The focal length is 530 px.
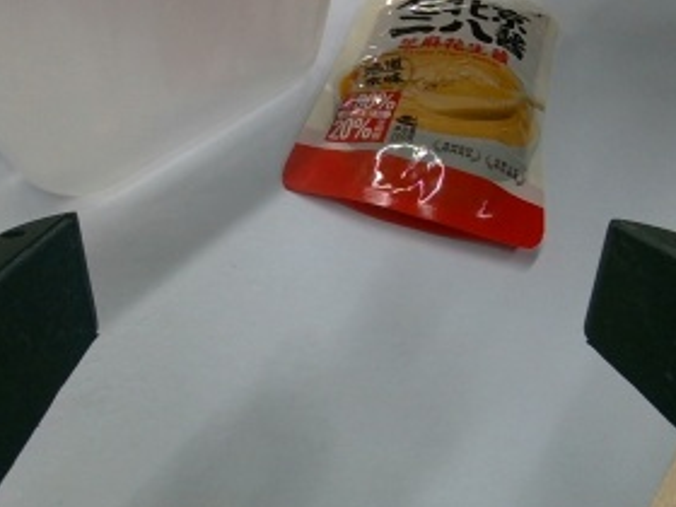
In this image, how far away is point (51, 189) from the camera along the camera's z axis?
17.3cm

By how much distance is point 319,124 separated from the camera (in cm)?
20.3

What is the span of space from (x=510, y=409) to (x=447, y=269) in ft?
0.159

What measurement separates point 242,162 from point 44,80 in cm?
7.6

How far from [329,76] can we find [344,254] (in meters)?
0.089

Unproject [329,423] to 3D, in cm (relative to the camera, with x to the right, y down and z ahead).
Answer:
(-0.3, 4.7, 14.4)

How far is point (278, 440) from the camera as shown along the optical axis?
14.0 cm

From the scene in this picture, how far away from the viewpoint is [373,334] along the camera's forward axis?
161 mm

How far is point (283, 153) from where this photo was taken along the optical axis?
201 mm

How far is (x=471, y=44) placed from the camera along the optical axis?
219 millimetres

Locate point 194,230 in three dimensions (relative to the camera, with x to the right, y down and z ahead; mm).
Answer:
(-49, -8, 176)

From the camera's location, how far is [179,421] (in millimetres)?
140

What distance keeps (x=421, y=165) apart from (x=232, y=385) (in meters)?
0.097

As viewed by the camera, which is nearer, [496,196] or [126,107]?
[126,107]

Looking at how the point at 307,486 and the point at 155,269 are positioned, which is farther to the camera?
the point at 155,269

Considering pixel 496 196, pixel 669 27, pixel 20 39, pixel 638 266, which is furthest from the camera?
pixel 669 27

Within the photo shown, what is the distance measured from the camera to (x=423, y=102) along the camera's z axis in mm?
200

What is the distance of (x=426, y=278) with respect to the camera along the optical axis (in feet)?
0.573

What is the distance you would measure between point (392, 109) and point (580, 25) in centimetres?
13.9

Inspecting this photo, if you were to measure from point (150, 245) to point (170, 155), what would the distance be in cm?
3.9

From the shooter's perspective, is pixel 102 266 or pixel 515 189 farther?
pixel 515 189

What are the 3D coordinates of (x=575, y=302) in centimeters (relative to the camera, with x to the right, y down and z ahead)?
(7.7, 1.6, 17.6)

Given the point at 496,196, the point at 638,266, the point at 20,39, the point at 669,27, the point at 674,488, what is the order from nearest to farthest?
the point at 638,266 → the point at 20,39 → the point at 674,488 → the point at 496,196 → the point at 669,27
